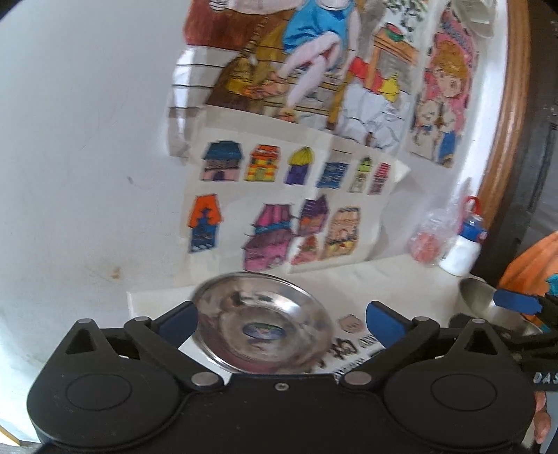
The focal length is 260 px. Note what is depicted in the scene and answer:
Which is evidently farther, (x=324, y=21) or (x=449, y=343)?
(x=324, y=21)

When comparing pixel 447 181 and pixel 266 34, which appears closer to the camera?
pixel 266 34

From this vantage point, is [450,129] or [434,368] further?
[450,129]

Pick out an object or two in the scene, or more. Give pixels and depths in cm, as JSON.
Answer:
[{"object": "shiny steel bowl", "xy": [261, 321], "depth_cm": 30.6}, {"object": "steel dish", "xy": [488, 304], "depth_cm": 39.0}]

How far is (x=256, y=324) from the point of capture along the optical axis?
0.30 meters

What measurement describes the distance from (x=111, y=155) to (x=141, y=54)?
0.354ft

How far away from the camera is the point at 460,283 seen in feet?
1.26

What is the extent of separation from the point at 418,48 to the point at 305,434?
1.741 feet

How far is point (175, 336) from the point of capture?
107 millimetres

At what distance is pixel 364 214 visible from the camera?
0.46 meters

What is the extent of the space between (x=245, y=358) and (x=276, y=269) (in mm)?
183

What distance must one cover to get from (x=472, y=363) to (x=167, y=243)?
315 mm

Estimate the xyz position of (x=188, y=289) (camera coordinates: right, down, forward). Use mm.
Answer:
(-129, 65, 335)

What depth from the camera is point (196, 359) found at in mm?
244

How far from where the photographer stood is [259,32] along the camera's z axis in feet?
0.70

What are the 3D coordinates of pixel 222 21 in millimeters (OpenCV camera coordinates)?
(-62, -224, 189)

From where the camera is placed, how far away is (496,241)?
0.69m

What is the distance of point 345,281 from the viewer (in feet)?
1.46
